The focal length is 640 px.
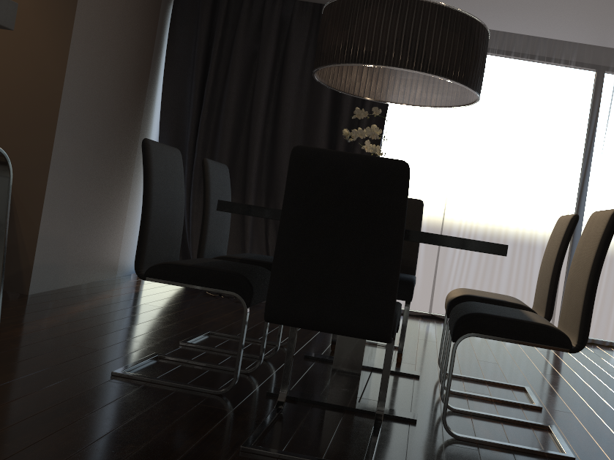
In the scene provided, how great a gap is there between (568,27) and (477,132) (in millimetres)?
1184

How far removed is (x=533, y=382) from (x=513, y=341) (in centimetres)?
143

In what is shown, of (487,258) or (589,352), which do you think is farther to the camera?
(487,258)

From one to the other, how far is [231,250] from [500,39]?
3.04 metres

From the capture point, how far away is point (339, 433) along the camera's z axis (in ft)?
7.65

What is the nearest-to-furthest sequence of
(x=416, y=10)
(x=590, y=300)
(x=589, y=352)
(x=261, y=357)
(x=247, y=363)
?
(x=590, y=300) < (x=416, y=10) < (x=261, y=357) < (x=247, y=363) < (x=589, y=352)

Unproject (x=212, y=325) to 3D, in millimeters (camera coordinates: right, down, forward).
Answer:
(-569, 577, 4017)

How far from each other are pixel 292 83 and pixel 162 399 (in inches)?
144

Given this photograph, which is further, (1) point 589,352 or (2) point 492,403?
(1) point 589,352

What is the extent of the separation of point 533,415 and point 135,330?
209cm

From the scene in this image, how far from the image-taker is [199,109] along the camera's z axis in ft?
18.7

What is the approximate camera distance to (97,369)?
108 inches

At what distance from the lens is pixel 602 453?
249 centimetres

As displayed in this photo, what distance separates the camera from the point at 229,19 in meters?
5.68

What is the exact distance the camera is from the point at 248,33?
5607mm

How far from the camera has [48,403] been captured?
2.27 metres

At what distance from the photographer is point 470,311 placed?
8.04 feet

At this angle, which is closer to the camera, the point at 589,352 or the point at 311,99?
the point at 589,352

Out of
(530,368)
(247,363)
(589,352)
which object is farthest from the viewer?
(589,352)

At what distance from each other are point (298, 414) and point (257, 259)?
1.04 m

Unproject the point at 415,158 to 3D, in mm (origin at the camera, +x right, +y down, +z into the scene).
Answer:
(968, -641, 5675)

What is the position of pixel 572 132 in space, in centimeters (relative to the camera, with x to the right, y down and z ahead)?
(237, -87, 554)

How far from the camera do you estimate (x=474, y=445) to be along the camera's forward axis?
2391 millimetres
